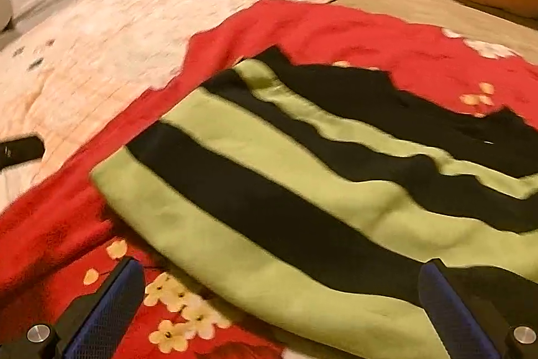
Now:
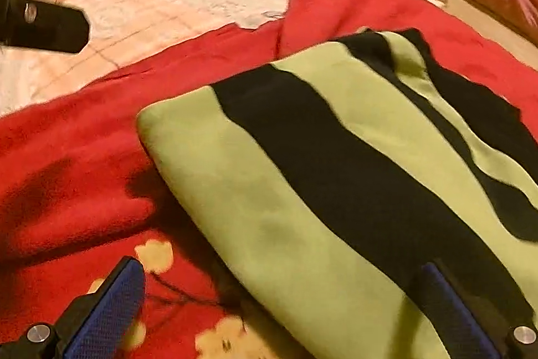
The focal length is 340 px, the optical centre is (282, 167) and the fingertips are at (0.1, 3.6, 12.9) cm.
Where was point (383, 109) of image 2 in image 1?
[228, 126]
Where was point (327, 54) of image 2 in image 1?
[190, 100]
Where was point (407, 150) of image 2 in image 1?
[250, 147]
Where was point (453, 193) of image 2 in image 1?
[289, 170]
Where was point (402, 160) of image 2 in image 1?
[245, 157]
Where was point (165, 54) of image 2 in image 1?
[108, 127]
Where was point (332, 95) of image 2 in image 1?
[193, 128]
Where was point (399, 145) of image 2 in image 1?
[243, 146]
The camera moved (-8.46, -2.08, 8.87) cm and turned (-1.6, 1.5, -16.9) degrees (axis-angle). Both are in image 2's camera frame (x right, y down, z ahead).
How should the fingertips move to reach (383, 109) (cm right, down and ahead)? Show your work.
In image 1: (228, 126)
Lens distortion: small
Corrected for the turn = (228, 126) rotated by (1.6, -1.5, 16.9) degrees = (235, 101)
Parallax in x = 235 − 383 = -148 px
Pixels from centre = 235 − 282 = -47 px
Depth = (focal length × move right − pixels from centre × move ahead) / parallax = (340 × (-8.46) − (-47) × 8.87) / (-148) = (-2876.4 − (-416.89)) / (-148) = -2459.51 / (-148) = 16.6 cm
Right of the camera ≈ 5.2 cm
Down from the camera ≈ -2.9 cm
From the fingertips = (right, down, depth) − fingertips = (5.2, -2.9, 16.6) − (0.1, 3.6, 12.9) = (5.1, -6.5, 3.7) cm
Between the fingers? no
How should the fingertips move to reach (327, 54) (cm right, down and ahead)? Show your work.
In image 1: (190, 100)
Lens distortion: small
Corrected for the turn = (190, 100) rotated by (1.6, -1.5, 16.9) degrees = (205, 64)
Parallax in x = 205 − 327 = -122 px
Pixels from centre = 205 − 282 = -77 px
Depth = (focal length × move right − pixels from centre × move ahead) / parallax = (340 × (-8.46) − (-77) × 8.87) / (-122) = (-2876.4 − (-682.99)) / (-122) = -2193.41 / (-122) = 18.0 cm
Right of the camera ≈ 2.5 cm
Down from the camera ≈ -6.2 cm
From the fingertips = (right, down, depth) − fingertips = (2.5, -6.2, 18.0) − (0.1, 3.6, 12.9) = (2.4, -9.8, 5.1) cm
Between the fingers? no
